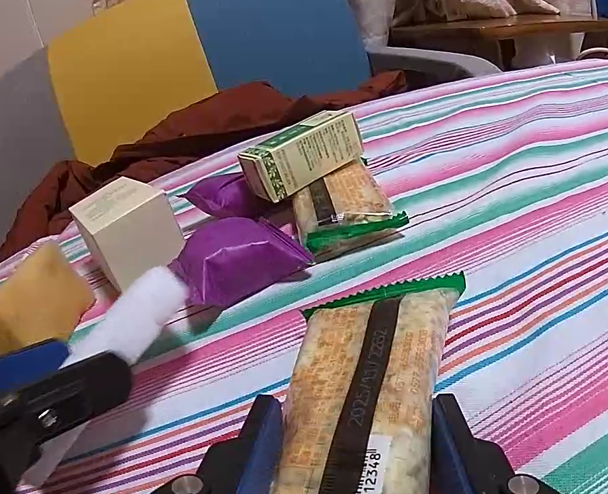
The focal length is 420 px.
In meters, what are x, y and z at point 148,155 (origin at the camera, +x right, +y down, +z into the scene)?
(-0.230, -0.139, 0.581)

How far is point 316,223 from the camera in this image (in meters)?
0.21

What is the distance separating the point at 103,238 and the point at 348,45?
0.93 metres

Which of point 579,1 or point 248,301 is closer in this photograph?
point 248,301

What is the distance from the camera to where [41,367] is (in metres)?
0.15

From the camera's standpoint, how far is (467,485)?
0.227ft

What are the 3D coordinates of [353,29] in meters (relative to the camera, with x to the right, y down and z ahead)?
(0.110, -0.558, 0.961)

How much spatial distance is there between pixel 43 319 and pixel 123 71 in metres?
0.87

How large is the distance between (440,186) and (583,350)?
0.15m

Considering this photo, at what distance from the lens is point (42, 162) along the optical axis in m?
0.90

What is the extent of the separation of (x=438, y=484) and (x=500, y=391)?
0.04 m

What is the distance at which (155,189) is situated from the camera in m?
0.24

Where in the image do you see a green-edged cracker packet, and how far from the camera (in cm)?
[364,399], 10.4 cm

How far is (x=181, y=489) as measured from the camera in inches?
2.81

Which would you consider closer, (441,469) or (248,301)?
(441,469)

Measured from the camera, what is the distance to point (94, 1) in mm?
982

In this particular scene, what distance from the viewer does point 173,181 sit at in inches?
16.46

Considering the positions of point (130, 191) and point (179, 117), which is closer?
point (130, 191)
